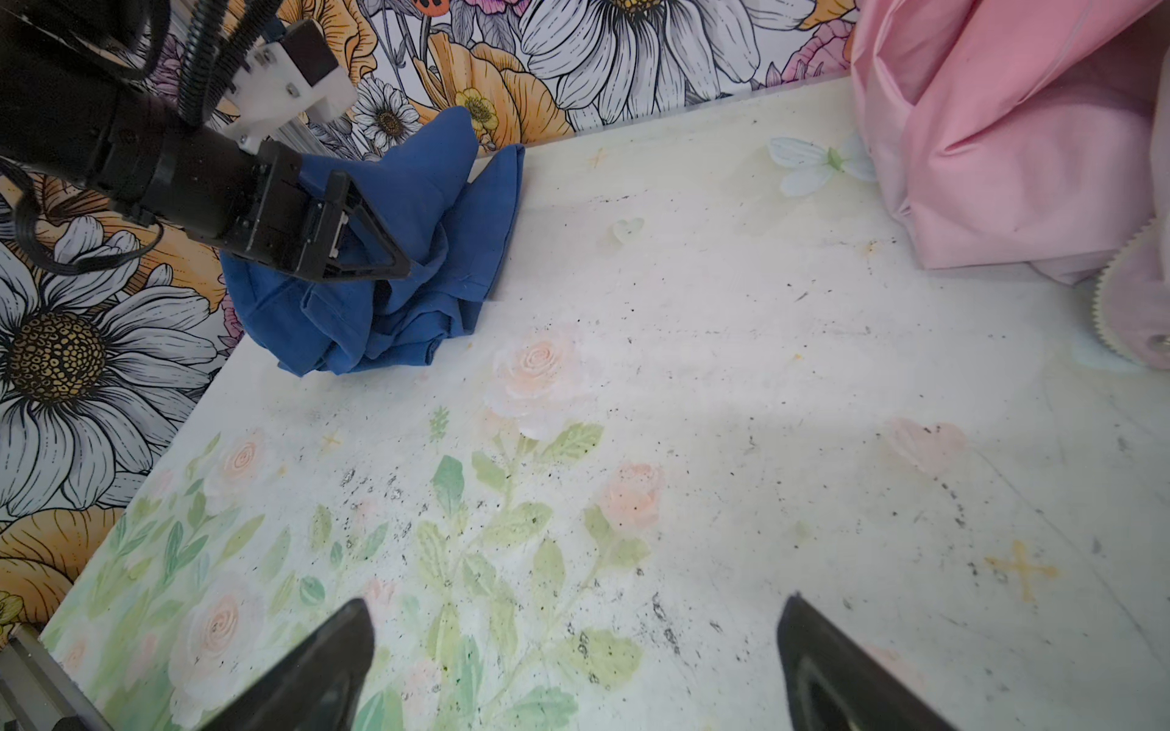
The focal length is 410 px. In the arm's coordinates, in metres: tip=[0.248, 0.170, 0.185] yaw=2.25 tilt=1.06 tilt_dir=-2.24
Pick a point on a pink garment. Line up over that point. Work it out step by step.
Pink garment: pixel (1005, 108)
Where the gripper would land: (686, 639)
Offset right in the picture ≈ 0.202 m
Offset up in the picture ≈ 0.209 m
Picture right, in the arm's axes = (cos(yaw), sin(yaw)) = (cos(2.25), sin(2.25)) = (-0.628, 0.778)
Picture up, in the arm's axes = (-sin(yaw), cos(yaw)) = (-0.778, -0.628)
Move = offset right · picture right + offset up · picture up = 0.202 · (-0.628, 0.778) + 0.209 · (-0.778, -0.628) = (-0.289, 0.026) m
New position = tip + move = (0.248, 0.170) + (-0.289, 0.026) = (-0.041, 0.196) m
Length of the move = √((-0.289)² + 0.026²) = 0.290 m
Already lined up (within 0.02 m)? 0.290 ≥ 0.02, so no
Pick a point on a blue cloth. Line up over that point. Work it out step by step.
Blue cloth: pixel (351, 326)
Where the gripper would land: (686, 639)
Offset right in the picture ≈ -0.250 m
Offset up in the picture ≈ 0.230 m
Picture right, in the arm's axes = (cos(yaw), sin(yaw)) = (cos(2.25), sin(2.25)) = (-0.628, 0.778)
Picture up, in the arm's axes = (-sin(yaw), cos(yaw)) = (-0.778, -0.628)
Move = offset right · picture right + offset up · picture up = -0.250 · (-0.628, 0.778) + 0.230 · (-0.778, -0.628) = (-0.022, -0.339) m
New position = tip + move = (0.248, 0.170) + (-0.022, -0.339) = (0.226, -0.169) m
Length of the move = √((-0.022)² + (-0.339)²) = 0.340 m
Already lined up (within 0.02 m)? 0.340 ≥ 0.02, so no
